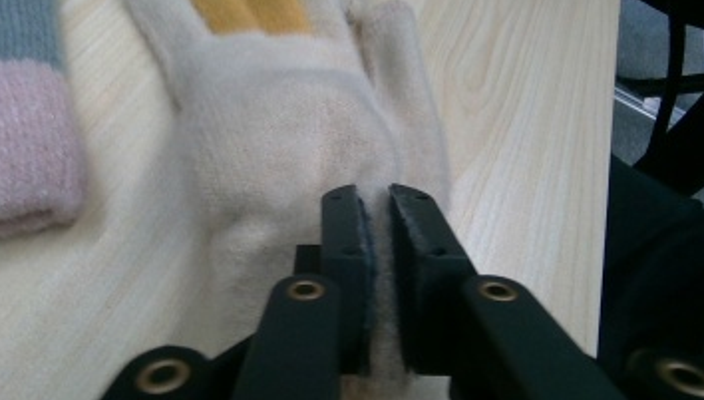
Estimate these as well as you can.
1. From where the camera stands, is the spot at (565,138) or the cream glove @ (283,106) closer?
The cream glove @ (283,106) is the nearer one.
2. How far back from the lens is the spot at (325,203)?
That's 103 millimetres.
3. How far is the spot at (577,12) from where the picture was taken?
I'd say 245 millimetres.
